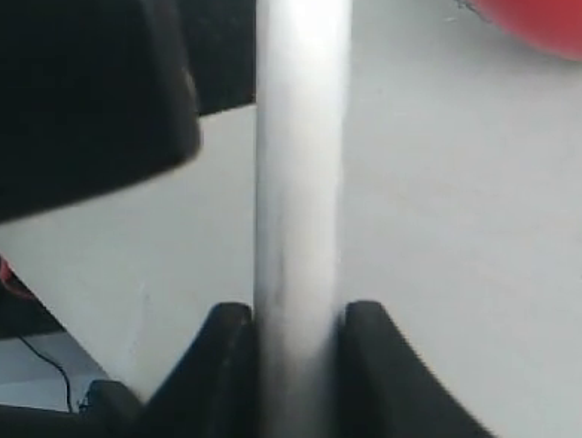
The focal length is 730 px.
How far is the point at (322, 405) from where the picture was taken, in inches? It's about 4.3 inches away.
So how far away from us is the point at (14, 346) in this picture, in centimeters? Maybe 135.6 centimeters.
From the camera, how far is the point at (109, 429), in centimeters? Depth: 49.1 centimeters.
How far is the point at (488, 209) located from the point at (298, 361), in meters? That's roughly 0.256 meters.
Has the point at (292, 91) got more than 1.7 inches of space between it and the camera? Yes
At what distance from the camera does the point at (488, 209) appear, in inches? 13.6 inches from the camera.
